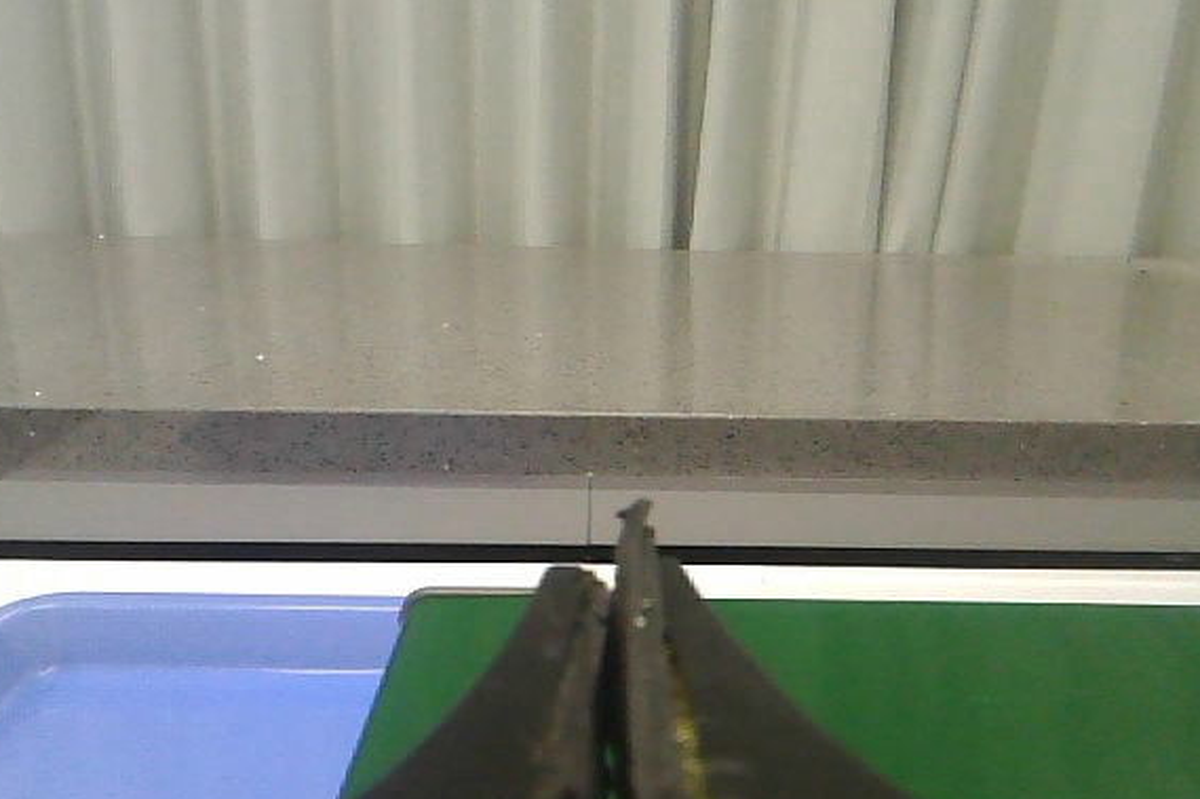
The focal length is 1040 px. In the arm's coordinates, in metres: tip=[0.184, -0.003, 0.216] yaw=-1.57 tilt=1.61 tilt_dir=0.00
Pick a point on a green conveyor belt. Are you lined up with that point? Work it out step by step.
Green conveyor belt: pixel (1057, 726)
Where the gripper would land if it went straight down: below the picture
Offset right in the picture ~ 0.163 m
Offset up in the picture ~ 0.202 m
Picture right, in the arm's axes = (cos(yaw), sin(yaw)) = (cos(-1.57), sin(-1.57)) = (0.001, -1.000)
Picture up, in the arm's axes = (-sin(yaw), cos(yaw)) = (1.000, 0.001)
Move = offset right * picture right + offset up * picture up = 0.163 * (0.001, -1.000) + 0.202 * (1.000, 0.001) = (0.202, -0.163) m
Goal = tip + move = (0.184, -0.003) + (0.202, -0.163) = (0.386, -0.166) m
Distance to move = sqrt(0.202**2 + (-0.163)**2) = 0.260 m
Lined up (within 0.02 m)? 0.260 >= 0.02, so no
